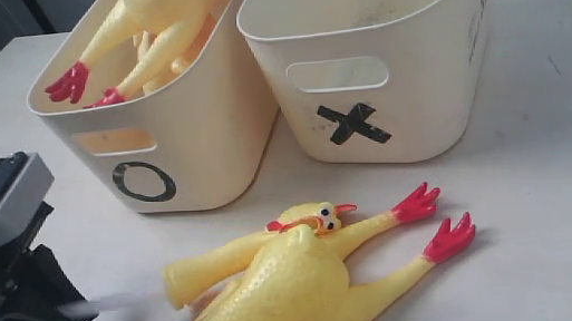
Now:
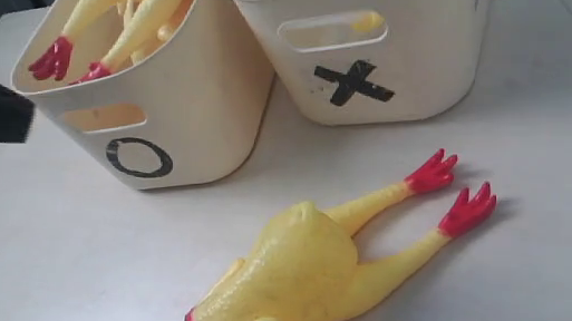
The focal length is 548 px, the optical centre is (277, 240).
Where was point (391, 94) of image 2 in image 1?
[388, 136]
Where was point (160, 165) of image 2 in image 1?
[163, 190]
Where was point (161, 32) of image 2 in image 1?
[174, 65]
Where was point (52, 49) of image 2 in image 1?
[70, 74]
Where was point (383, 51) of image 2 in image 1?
[382, 96]
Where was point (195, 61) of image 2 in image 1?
[207, 94]
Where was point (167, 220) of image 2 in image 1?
[166, 243]
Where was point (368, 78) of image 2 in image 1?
[367, 120]
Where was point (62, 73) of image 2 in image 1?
[78, 96]
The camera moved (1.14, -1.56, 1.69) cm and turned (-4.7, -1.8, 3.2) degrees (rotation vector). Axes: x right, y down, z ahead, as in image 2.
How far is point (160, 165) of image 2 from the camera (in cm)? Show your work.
Same point in image 1: (163, 190)
Lens distortion: small
With the camera's turn undone = (163, 190) rotated by (4.7, 1.8, -3.2) degrees = (176, 151)
Parallax in x = 176 − 160 = 16 px
Pixels from centre = 176 − 277 = -101 px
Depth = (focal length × move right − pixels from centre × move ahead) / parallax = (548 × 1.14 − (-101) × 1.69) / 16 = (624.72 − (-170.69)) / 16 = 795.41 / 16 = 49.7 cm
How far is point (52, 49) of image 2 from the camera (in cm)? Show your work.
Same point in image 1: (70, 74)
Lens distortion: small
With the camera's turn undone = (70, 74) rotated by (4.7, 1.8, -3.2) degrees = (74, 38)
Parallax in x = 74 − 52 = 22 px
Pixels from centre = 74 − 277 = -203 px
Depth = (focal length × move right − pixels from centre × move ahead) / parallax = (548 × 1.14 − (-203) × 1.69) / 22 = (624.72 − (-343.07)) / 22 = 967.79 / 22 = 44.0 cm
